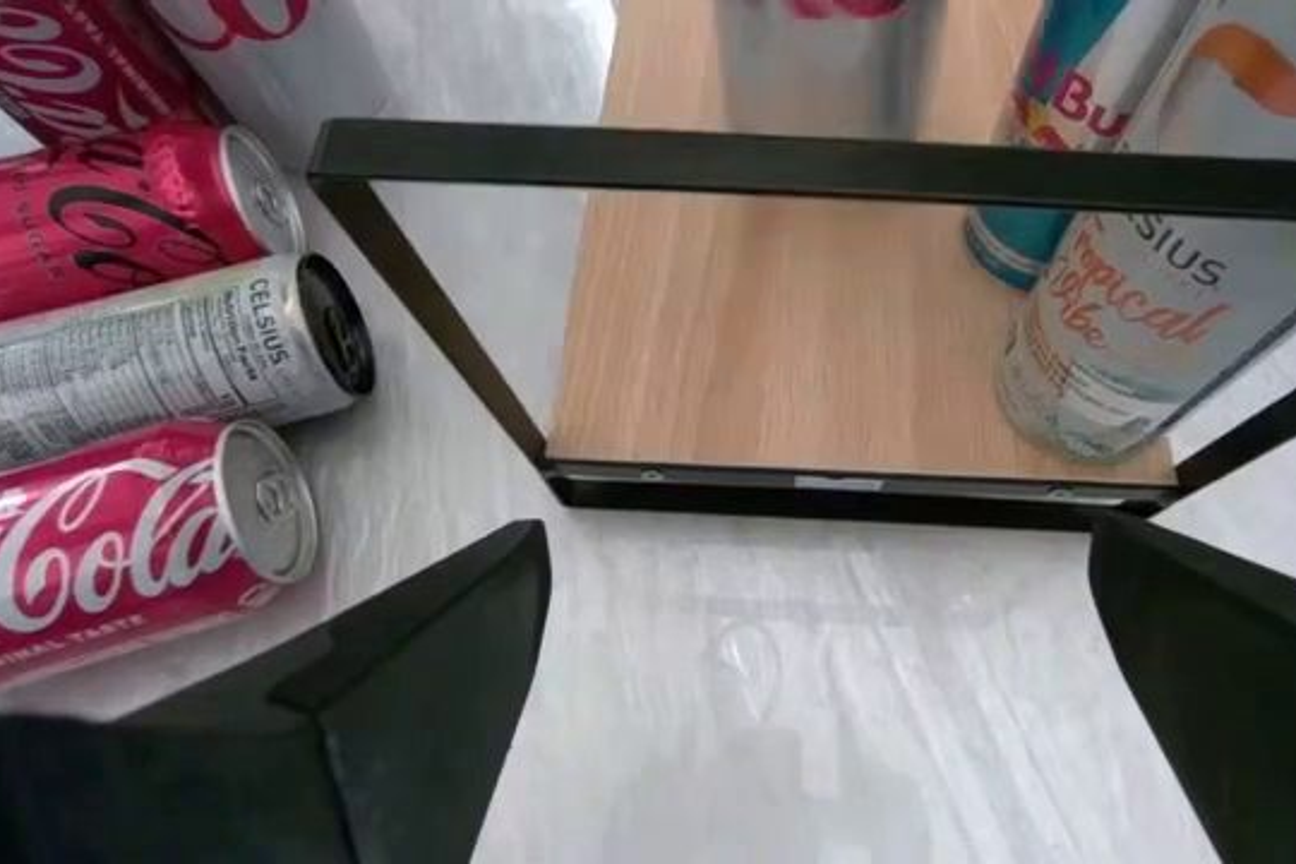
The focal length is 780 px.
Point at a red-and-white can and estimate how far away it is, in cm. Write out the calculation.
Location: (150, 529)
Opposite edges: (104, 441), (165, 639)
Size in the image = sqrt((165 - 104)^2 + (639 - 441)^2) = 207 px
Actual size: about 6.1 cm
Depth = focal length * actual size / size in the image = 780 * 6.1 / 207 = 23.0 cm
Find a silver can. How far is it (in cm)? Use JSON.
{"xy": [284, 56], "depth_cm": 28.6}
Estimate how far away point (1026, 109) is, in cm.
21.4
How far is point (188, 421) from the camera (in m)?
0.240
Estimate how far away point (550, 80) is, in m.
0.372
